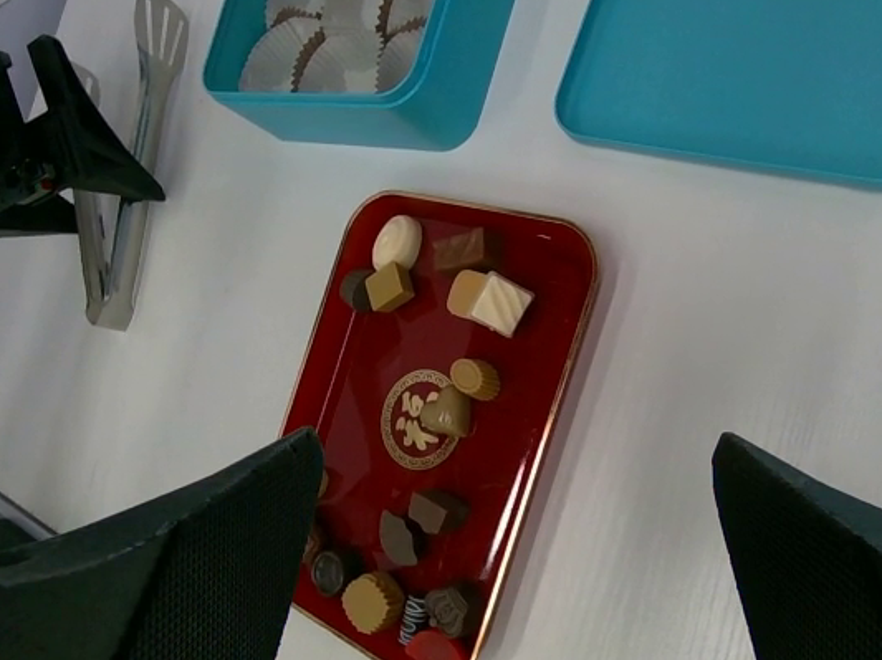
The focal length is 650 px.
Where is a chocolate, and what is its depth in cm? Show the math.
Position in the image: (437, 510)
Edges: (409, 506), (463, 519)
Span in pixels = sqrt((463 - 409)^2 + (519 - 506)^2) = 56 px
Physical span ≈ 2.8 cm
Distance from the camera = focal length * physical span / span in pixels = 650 * 2.8 / 56 = 32.5 cm
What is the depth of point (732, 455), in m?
0.137
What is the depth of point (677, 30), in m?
0.324
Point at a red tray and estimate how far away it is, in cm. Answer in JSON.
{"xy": [364, 359], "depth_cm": 38.2}
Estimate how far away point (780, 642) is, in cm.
11.2
